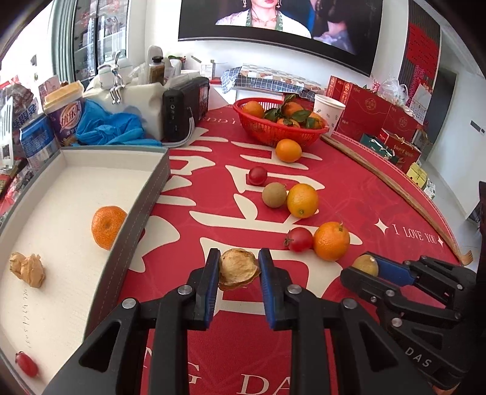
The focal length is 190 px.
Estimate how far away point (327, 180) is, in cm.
24.3
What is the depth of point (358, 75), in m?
1.18
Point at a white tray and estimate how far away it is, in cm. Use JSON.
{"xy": [112, 173], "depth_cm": 19.9}
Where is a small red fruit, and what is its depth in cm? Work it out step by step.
Pixel: (299, 239)
Edges: (294, 252), (304, 228)
Apparent size = √((304 − 294)² + (252 − 228)²) = 26 px
Real size ≈ 2.2 cm
Distance = focal length × real size / apparent size = 190 × 2.2 / 26 = 16.1 cm
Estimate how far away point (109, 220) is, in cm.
11.9
